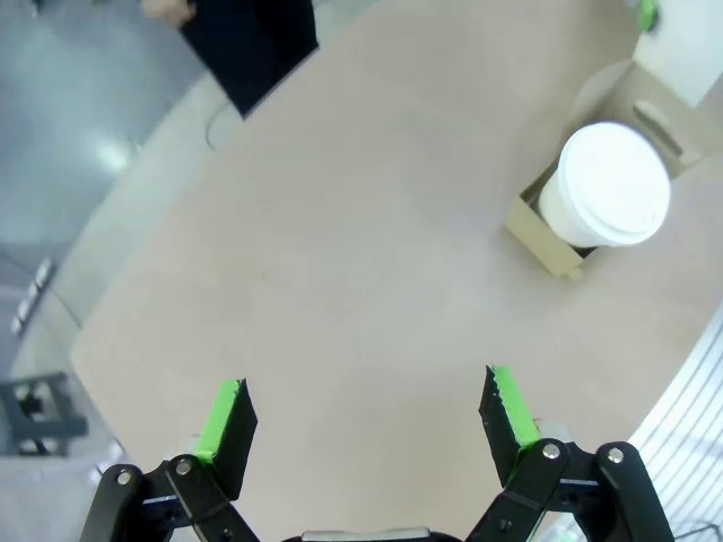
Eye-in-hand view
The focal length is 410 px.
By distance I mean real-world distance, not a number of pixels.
d(the spot at (x=177, y=58), the spot at (x=123, y=495)): 2.29 meters
depth at the spot at (x=425, y=283): 0.43 meters
distance the spot at (x=470, y=332) to the spot at (x=425, y=283): 0.07 meters
